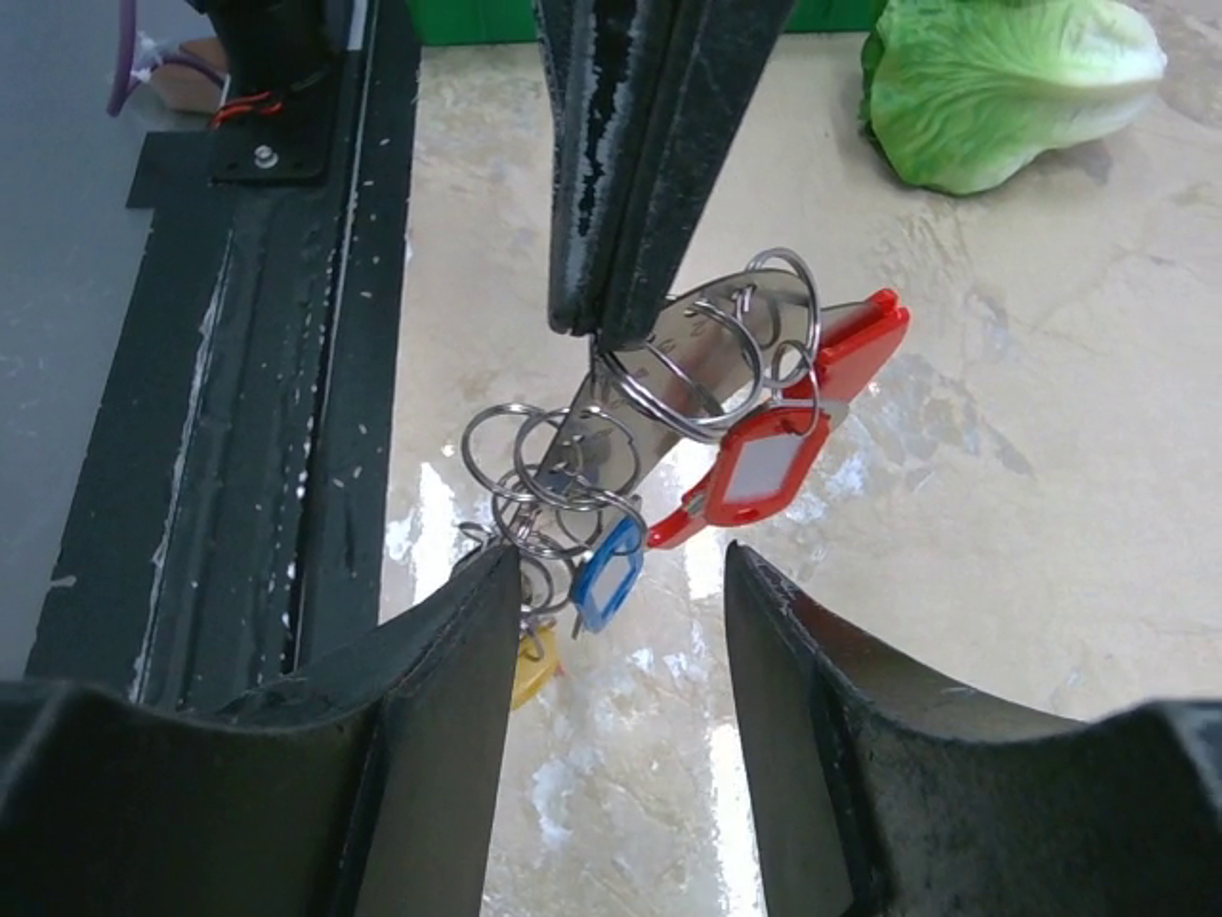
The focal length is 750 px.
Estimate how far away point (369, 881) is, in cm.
6.8
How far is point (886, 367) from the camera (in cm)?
42.4
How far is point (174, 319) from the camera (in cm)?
41.5
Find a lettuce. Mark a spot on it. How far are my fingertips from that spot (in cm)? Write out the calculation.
Where the fingertips would meet: pixel (618, 560), depth ~ 14.9 cm
Lettuce: pixel (978, 85), depth ~ 43.6 cm
Forward = object depth - fingertip depth = 43.6 - 14.9 = 28.7 cm
Right of the fingertips ~ 20.9 cm
Down from the fingertips ~ -24.4 cm
Straight-line distance = sqrt(forward**2 + right**2 + down**2) = sqrt(28.7**2 + 20.9**2 + (-24.4)**2) = 43.1 cm
